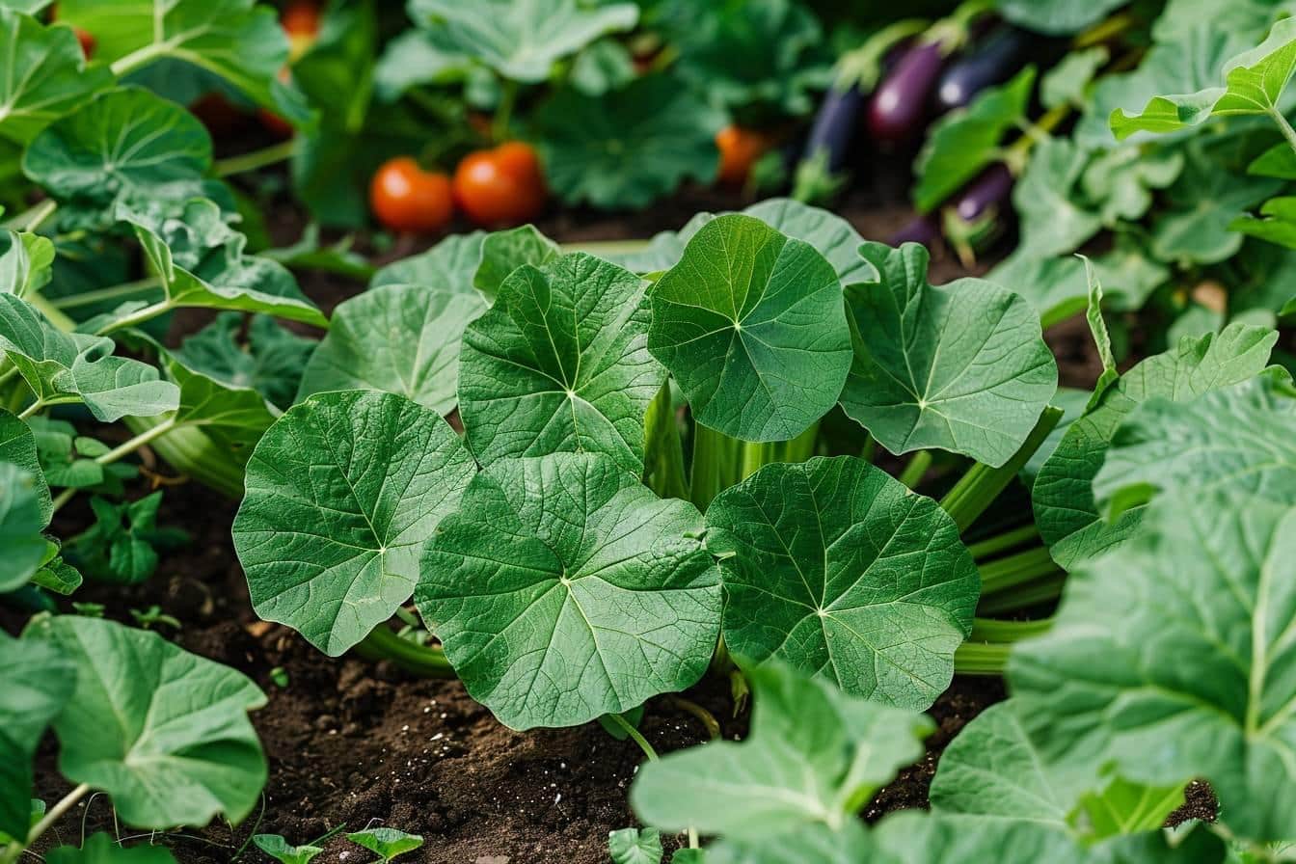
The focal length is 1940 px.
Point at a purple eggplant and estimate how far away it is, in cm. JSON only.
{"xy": [983, 67], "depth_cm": 154.9}
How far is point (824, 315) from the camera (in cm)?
102.6
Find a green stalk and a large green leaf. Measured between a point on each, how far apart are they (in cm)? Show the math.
Green stalk: pixel (994, 478), depth ≈ 107.9 cm
Large green leaf: pixel (571, 591), depth ≈ 99.7 cm
Offset in the image plane ≈ 23.9 cm
Depth offset = 107.9 - 99.7 = 8.2 cm
Distance = √(offset in the image plane² + depth offset²) = √(23.9² + 8.2²) = 25.3 cm
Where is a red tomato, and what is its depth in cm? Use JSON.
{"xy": [500, 185], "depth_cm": 155.9}
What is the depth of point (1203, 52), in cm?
128.5
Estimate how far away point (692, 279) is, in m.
1.01
